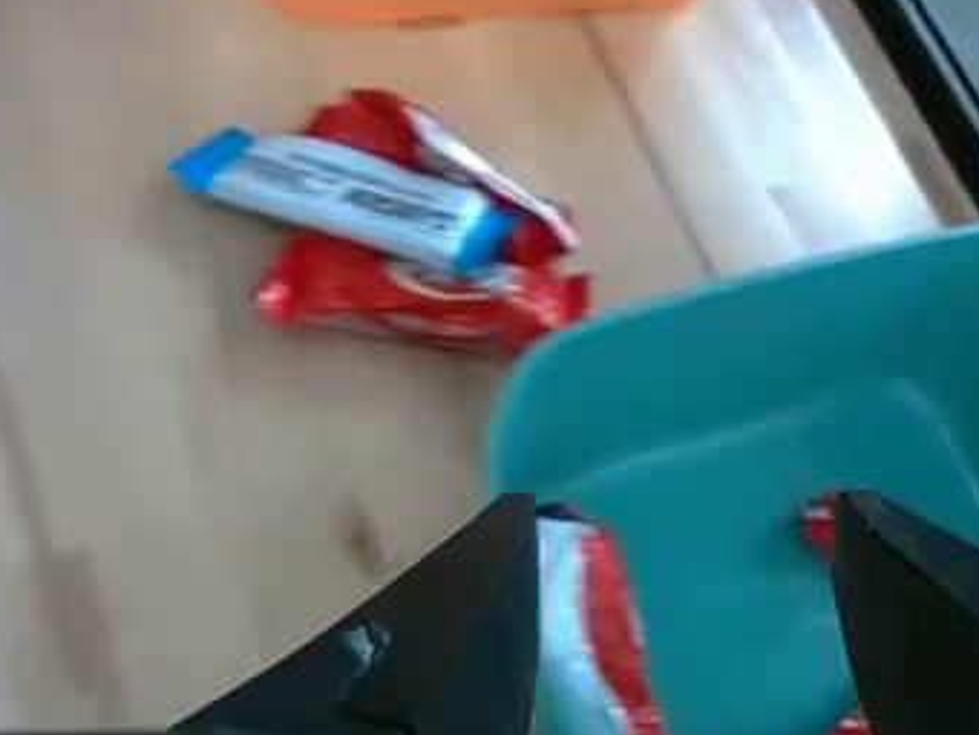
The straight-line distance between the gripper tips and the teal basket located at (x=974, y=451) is two hundred thirty-four millimetres.
